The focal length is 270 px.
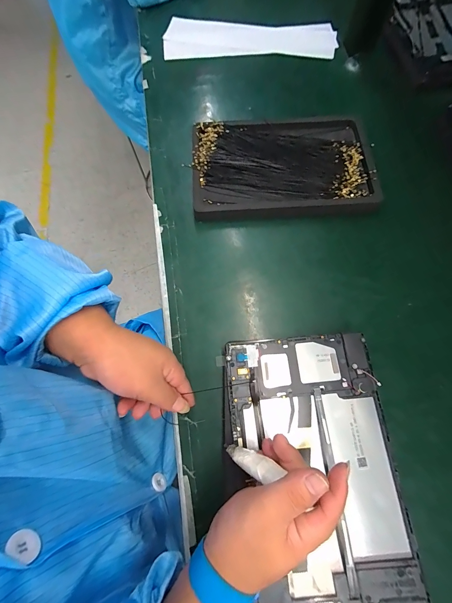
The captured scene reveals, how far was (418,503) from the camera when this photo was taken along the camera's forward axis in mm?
267

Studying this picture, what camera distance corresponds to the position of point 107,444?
0.239 metres

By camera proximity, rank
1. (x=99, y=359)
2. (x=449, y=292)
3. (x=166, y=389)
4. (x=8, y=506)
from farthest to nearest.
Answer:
(x=449, y=292)
(x=166, y=389)
(x=99, y=359)
(x=8, y=506)

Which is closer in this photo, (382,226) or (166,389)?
(166,389)

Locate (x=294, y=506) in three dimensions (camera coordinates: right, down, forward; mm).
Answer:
(45, 134, 178)

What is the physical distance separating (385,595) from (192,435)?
0.205 metres

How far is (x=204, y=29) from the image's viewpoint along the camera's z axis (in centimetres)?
49.0

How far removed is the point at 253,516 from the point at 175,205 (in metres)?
0.348

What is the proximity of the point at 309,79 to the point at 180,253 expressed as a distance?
0.367 m

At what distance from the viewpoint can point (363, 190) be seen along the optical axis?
1.183 feet

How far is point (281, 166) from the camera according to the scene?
1.227 ft

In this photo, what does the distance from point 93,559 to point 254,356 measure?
0.682 feet

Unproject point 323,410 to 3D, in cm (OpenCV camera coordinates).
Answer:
(9.7, 10.8, 26.9)

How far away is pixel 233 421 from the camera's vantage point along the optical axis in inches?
10.69

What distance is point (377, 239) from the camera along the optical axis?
0.352 m

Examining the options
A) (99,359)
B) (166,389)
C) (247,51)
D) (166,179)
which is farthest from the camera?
(247,51)

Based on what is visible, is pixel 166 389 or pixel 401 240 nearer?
pixel 166 389

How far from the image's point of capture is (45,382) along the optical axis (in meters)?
0.209

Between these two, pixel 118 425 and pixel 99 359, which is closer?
pixel 99 359

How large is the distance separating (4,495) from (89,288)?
0.156 m

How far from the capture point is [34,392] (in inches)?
7.58

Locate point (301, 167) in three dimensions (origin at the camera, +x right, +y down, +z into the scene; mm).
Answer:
(104, -184, 371)

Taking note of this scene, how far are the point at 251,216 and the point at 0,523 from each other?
359 mm
